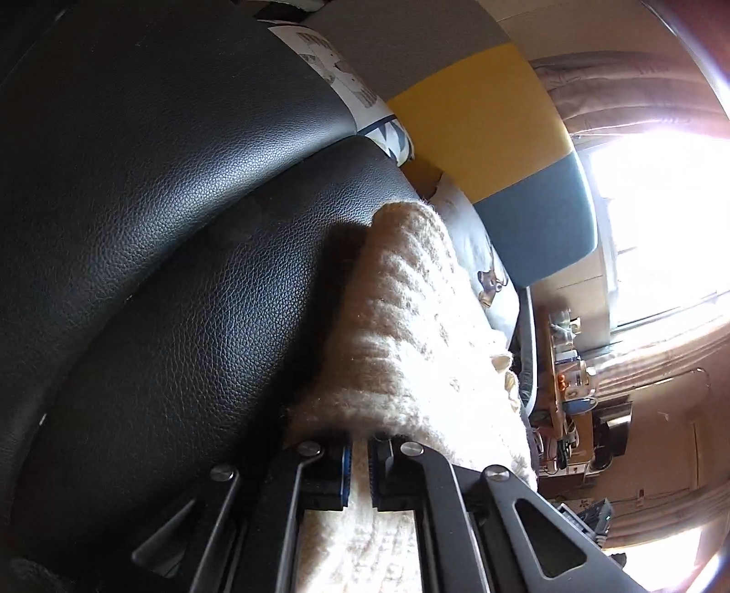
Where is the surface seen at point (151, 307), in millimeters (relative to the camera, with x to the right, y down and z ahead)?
(-71, -3, 77)

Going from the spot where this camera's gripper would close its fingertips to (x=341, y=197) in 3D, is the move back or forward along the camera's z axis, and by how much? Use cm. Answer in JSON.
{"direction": "forward", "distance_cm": 3.1}

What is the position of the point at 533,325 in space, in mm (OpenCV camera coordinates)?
(569, 27, 792)

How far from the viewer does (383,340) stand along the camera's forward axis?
0.384ft

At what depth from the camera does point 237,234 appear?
10.7cm

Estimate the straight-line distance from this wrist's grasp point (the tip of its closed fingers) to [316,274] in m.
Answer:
0.059

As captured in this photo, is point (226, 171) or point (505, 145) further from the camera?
point (505, 145)

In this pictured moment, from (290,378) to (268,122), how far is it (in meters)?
0.143

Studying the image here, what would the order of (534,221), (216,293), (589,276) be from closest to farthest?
(216,293) → (534,221) → (589,276)

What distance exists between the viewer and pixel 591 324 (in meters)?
1.167

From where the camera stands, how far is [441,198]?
23.51 inches

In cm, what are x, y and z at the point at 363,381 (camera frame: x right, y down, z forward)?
(0.2, 2.4, 10.5)

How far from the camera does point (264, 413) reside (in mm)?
98

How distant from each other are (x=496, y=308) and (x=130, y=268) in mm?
738

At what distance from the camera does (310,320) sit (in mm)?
124

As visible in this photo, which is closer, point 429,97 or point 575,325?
point 429,97

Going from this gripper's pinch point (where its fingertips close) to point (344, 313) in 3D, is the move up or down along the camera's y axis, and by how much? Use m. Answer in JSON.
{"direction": "up", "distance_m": 0.036}

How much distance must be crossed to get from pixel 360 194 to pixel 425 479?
0.169 metres

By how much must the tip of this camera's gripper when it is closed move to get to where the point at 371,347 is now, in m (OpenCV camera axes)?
(0.005, -0.022, -0.017)

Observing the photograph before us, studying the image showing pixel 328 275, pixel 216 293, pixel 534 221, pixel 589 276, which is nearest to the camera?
pixel 216 293

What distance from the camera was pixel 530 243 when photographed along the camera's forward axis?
73.9 centimetres

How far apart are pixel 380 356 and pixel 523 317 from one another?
86.5 centimetres

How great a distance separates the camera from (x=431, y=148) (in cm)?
61.8

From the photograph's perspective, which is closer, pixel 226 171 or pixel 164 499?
pixel 164 499

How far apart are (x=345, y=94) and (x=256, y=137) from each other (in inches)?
15.16

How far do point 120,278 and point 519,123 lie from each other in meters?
0.835

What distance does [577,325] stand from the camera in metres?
1.121
